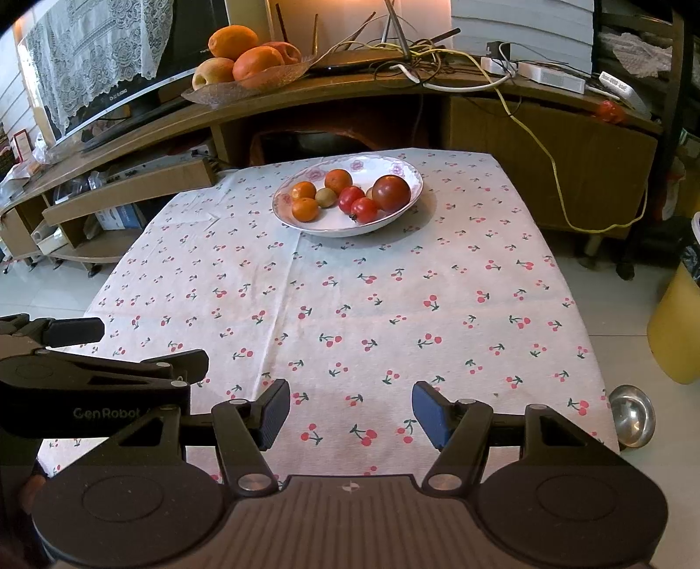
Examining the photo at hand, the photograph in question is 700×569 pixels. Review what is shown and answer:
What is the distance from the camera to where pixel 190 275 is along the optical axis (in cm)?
35.1

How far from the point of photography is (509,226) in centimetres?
32.6

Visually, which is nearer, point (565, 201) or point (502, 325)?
point (502, 325)

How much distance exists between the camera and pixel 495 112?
0.410 m

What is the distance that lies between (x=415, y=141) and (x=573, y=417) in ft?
1.838

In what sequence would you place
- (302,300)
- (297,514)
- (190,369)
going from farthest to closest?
1. (302,300)
2. (190,369)
3. (297,514)

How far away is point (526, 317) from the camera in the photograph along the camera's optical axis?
0.243 meters

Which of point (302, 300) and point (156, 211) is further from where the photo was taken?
point (156, 211)

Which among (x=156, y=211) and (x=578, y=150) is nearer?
(x=578, y=150)

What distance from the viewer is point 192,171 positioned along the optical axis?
48.7cm

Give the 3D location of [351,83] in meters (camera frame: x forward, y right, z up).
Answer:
(0.406, -0.001, 0.339)

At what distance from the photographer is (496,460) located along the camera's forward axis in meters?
0.166

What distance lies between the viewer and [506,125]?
41.9cm

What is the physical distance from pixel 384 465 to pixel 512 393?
102 mm

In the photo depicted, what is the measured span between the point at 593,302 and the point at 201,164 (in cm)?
82.5

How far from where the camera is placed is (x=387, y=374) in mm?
235

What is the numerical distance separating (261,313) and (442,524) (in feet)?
0.896

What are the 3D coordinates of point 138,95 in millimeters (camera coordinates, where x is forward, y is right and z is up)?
(561, -551, 549)

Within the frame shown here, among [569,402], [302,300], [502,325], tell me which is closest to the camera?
[569,402]

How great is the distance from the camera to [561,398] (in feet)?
0.629

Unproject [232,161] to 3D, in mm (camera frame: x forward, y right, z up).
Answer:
(528, -223, 272)

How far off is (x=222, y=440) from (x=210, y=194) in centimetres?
52.1

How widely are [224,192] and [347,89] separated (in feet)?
0.847
